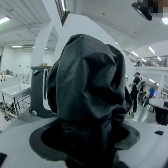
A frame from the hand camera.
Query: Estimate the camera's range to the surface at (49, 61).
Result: About 409.1 centimetres.
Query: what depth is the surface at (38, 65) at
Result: About 137.8 centimetres.
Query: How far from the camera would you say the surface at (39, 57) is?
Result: About 136.8 centimetres.
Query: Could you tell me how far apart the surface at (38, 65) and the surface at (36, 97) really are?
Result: About 88.6 centimetres.
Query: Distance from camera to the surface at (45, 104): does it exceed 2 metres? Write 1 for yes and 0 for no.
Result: 0
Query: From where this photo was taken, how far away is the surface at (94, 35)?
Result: About 217.9 centimetres.
